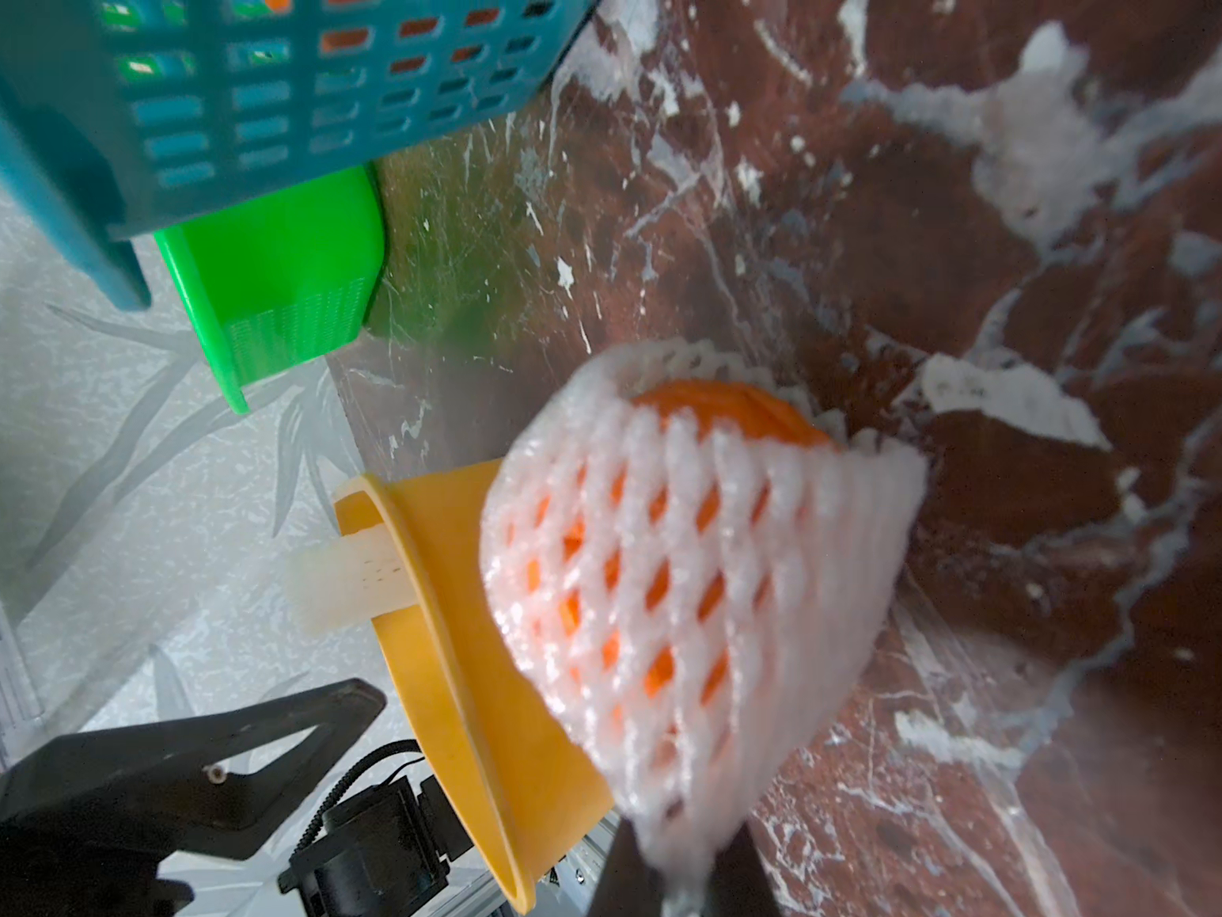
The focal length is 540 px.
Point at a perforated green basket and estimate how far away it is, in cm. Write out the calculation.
Location: (276, 265)
Edge pixels: (193, 324), (381, 262)
Span in pixels = √((381 − 193)² + (324 − 262)²) = 198 px
Physical span ≈ 9.8 cm
Distance = focal length × physical span ÷ span in pixels = 540 × 9.8 ÷ 198 = 26.7 cm
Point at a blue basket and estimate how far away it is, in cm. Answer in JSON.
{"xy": [138, 113], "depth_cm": 8.3}
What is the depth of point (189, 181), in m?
0.10
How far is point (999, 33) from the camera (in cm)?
7.1
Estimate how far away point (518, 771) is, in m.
0.17
